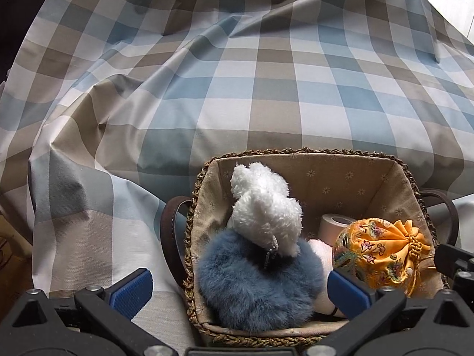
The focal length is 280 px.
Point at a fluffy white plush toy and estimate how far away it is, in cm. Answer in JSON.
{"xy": [264, 215], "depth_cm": 19.7}
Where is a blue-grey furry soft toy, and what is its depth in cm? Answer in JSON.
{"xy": [252, 299], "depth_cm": 18.6}
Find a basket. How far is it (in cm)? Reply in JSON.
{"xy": [359, 185], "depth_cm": 30.4}
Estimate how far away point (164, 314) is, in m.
0.195
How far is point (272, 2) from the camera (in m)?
0.518
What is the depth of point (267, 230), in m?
0.198
